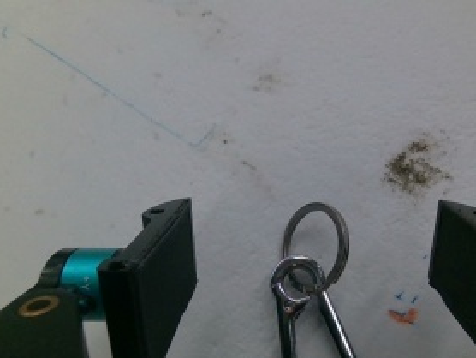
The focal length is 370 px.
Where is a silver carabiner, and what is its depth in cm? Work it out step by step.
Pixel: (291, 304)
Edge pixels: (281, 340), (341, 324)
Apparent size = √((341 − 281)² + (340 − 324)²) = 62 px
True size ≈ 2.1 cm
Distance = focal length × true size / apparent size = 370 × 2.1 / 62 = 12.5 cm
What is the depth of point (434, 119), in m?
0.15
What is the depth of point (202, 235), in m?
0.14
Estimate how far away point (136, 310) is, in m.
0.07
